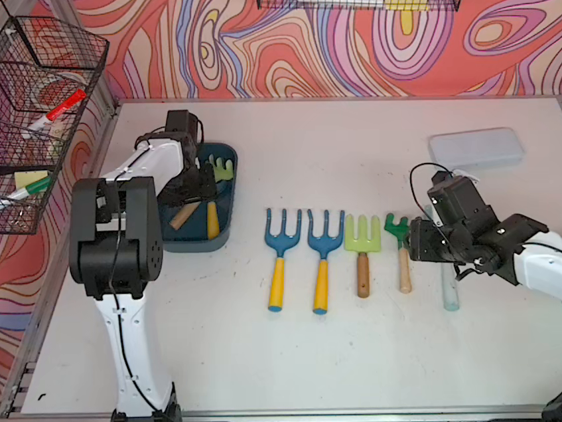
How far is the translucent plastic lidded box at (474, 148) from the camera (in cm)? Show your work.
Real span: about 22.0 cm
Opposite edges: (428, 154), (521, 142)
Apparent span = sqrt((521 - 428)^2 + (154 - 142)^2) = 94 px
Focal length: about 490 px
Depth = focal length * real span / apparent span = 490 * 22.0 / 94 = 114.7 cm
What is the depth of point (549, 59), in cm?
118.8
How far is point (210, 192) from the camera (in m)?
0.947
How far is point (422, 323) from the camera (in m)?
0.882
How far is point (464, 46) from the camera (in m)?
1.165
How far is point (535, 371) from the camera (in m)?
0.833
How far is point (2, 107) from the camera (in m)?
0.809
